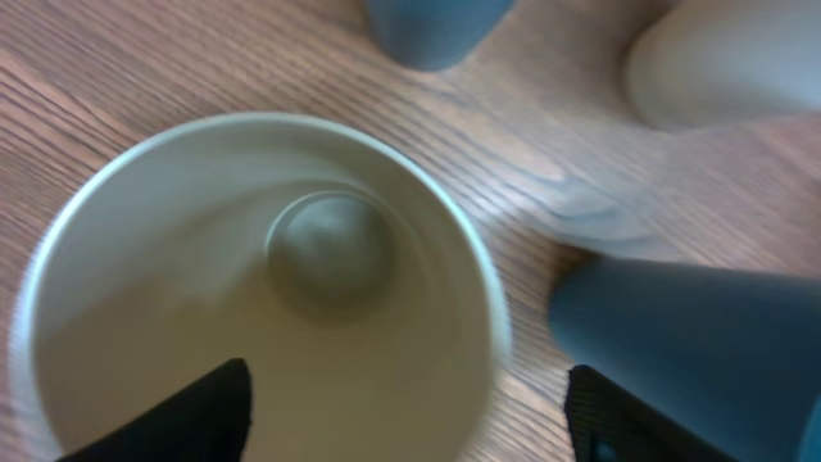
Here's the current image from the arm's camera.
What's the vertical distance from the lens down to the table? The camera is at 24.8 cm.
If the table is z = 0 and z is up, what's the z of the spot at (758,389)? Its height is 15.2 cm.
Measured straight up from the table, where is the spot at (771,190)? It's 0.0 cm up.
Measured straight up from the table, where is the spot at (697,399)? It's 13.4 cm up.
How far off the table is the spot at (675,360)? Its height is 12.0 cm.
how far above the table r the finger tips I'd estimate 15.5 cm.
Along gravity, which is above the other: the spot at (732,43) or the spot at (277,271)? The spot at (732,43) is higher.
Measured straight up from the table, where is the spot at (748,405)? Its height is 15.1 cm.
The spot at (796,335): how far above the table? Its height is 15.2 cm.
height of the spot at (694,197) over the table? Its height is 0.0 cm.
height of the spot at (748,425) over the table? Its height is 15.2 cm.
